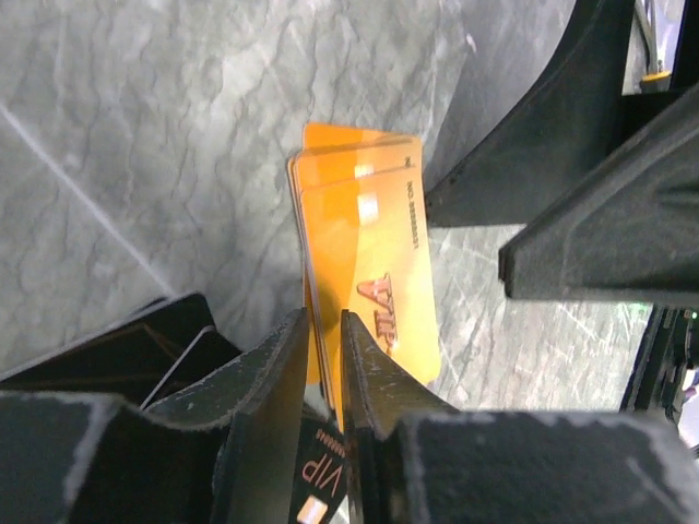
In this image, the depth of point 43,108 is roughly 103 mm.
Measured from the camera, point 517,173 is 183 mm away.
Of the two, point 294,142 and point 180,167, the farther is point 294,142.
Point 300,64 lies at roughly 144 mm from the camera.
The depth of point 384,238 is 168 mm.
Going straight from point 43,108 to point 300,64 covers 72 mm.
